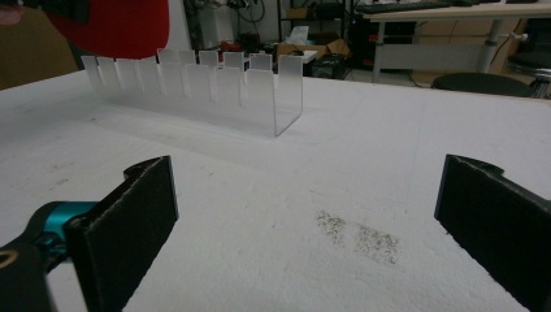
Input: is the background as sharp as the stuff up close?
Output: no, it's a bit blurrier
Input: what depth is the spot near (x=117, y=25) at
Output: It's 33.2cm away.
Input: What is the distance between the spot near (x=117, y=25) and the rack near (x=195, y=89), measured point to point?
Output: Best guess: 13.5cm.
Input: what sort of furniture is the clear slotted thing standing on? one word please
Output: table
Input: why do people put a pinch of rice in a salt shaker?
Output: to soak up moisture and stop clumping
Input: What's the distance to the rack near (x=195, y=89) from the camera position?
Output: The depth is 30.1cm.
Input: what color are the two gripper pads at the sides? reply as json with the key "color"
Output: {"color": "black"}
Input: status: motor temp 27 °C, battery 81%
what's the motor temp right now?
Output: the motor temp is 27 °c.
